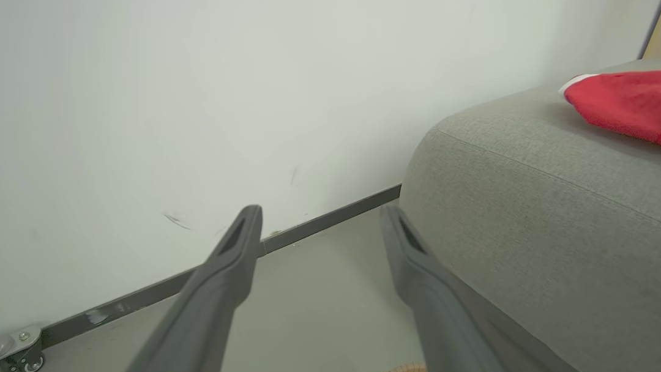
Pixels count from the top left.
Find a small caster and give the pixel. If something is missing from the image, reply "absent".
(28, 357)
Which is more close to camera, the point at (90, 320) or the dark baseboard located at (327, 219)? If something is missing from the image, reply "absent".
The point at (90, 320)
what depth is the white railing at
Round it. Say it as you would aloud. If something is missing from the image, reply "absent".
absent
